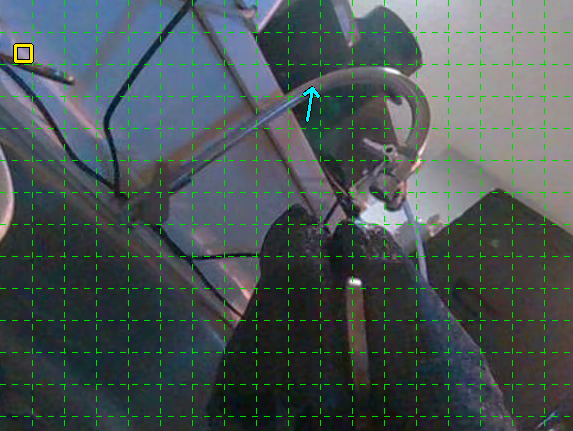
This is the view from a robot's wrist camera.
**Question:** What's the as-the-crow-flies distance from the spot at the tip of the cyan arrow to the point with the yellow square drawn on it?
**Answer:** roughly 0.295 m

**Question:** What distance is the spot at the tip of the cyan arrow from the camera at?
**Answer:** roughly 0.559 m

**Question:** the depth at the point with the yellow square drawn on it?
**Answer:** roughly 0.479 m

